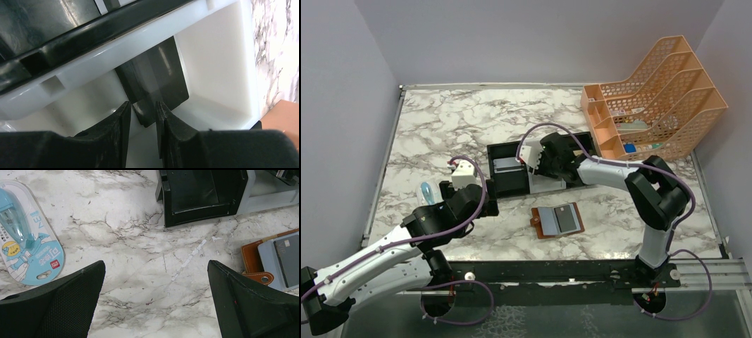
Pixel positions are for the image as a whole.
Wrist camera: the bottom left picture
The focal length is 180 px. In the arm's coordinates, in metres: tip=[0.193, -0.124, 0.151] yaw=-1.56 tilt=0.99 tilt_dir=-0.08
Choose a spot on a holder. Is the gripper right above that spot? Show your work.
Holder: pixel (250, 257)
Going straight down, the gripper lands at: (147, 262)
Offset right in the image ≈ 0.162 m
Offset up in the image ≈ 0.007 m
Image right, in the arm's axes = (cos(yaw), sin(yaw)) = (cos(-1.56), sin(-1.56)) = (0.011, -1.000)
Image up, in the arm's axes = (-sin(yaw), cos(yaw)) = (1.000, 0.011)
Move = offset right × image right + offset up × image up = 0.162 × (0.011, -1.000) + 0.007 × (1.000, 0.011) = (0.009, -0.162) m
New position = tip + move = (0.193, -0.124) + (0.009, -0.162) = (0.202, -0.286) m
Distance to move = √(0.009² + (-0.162)²) = 0.162 m
Lined up (within 0.02 m)? 0.162 ≥ 0.02, so no
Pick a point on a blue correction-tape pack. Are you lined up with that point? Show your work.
Blue correction-tape pack: pixel (20, 233)
Going straight down, the gripper lands at: (147, 262)
Offset right in the image ≈ -0.184 m
Offset up in the image ≈ 0.042 m
Image right, in the arm's axes = (cos(yaw), sin(yaw)) = (cos(-1.56), sin(-1.56)) = (0.011, -1.000)
Image up, in the arm's axes = (-sin(yaw), cos(yaw)) = (1.000, 0.011)
Move = offset right × image right + offset up × image up = -0.184 × (0.011, -1.000) + 0.042 × (1.000, 0.011) = (0.040, 0.184) m
New position = tip + move = (0.193, -0.124) + (0.040, 0.184) = (0.233, 0.060) m
Distance to move = √(0.040² + 0.184²) = 0.188 m
Lined up (within 0.02 m)? 0.188 ≥ 0.02, so no
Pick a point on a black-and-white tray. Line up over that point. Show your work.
Black-and-white tray: pixel (203, 209)
Going straight down, the gripper lands at: (147, 262)
Offset right in the image ≈ 0.081 m
Offset up in the image ≈ 0.079 m
Image right, in the arm's axes = (cos(yaw), sin(yaw)) = (cos(-1.56), sin(-1.56)) = (0.011, -1.000)
Image up, in the arm's axes = (-sin(yaw), cos(yaw)) = (1.000, 0.011)
Move = offset right × image right + offset up × image up = 0.081 × (0.011, -1.000) + 0.079 × (1.000, 0.011) = (0.080, -0.080) m
New position = tip + move = (0.193, -0.124) + (0.080, -0.080) = (0.273, -0.204) m
Distance to move = √(0.080² + (-0.080)²) = 0.113 m
Lined up before the move (within 0.02 m)? 0.113 ≥ 0.02, so no
